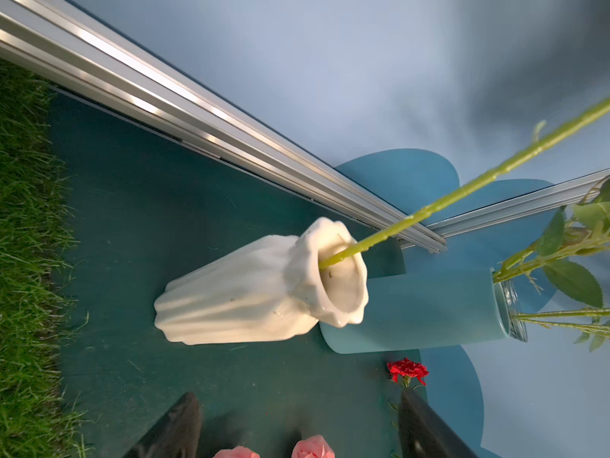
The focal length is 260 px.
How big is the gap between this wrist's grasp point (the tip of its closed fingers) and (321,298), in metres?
0.04

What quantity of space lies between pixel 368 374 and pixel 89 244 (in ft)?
1.36

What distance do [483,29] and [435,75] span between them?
1.67 inches

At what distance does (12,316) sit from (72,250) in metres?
0.05

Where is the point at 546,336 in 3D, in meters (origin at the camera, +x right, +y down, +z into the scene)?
(0.477, 0.199, 0.502)

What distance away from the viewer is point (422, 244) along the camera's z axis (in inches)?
24.90

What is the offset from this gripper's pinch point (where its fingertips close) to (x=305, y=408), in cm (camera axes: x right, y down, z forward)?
(0.3, 15.0, 21.1)

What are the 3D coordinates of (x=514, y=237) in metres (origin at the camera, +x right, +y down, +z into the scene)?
(0.460, 0.019, 0.572)

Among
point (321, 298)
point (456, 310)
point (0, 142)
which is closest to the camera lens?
point (321, 298)

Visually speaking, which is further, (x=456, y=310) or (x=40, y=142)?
(x=456, y=310)

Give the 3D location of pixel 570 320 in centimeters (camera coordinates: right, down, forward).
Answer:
(49.4, 15.8, 47.5)

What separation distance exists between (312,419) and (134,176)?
1.052 feet

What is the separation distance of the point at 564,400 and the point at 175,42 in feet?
2.52

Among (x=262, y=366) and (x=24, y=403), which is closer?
(x=24, y=403)

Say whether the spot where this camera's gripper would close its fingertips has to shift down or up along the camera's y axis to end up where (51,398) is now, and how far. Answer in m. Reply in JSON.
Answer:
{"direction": "down", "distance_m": 0.042}

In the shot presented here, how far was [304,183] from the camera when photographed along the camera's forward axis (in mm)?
307

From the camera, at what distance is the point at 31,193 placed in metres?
0.17

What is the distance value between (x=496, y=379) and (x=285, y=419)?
51.4cm

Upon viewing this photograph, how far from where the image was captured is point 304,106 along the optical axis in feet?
0.88

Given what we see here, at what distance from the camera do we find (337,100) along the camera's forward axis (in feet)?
0.87

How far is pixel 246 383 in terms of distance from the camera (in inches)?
10.00

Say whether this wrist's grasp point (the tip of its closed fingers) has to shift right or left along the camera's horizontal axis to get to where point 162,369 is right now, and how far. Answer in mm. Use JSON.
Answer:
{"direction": "left", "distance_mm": 116}

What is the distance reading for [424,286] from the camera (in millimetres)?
284

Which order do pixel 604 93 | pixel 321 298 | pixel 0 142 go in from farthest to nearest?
pixel 604 93, pixel 0 142, pixel 321 298

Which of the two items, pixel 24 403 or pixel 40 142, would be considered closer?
pixel 24 403

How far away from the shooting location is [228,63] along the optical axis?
8.55 inches

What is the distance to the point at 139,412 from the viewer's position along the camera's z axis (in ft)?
0.60
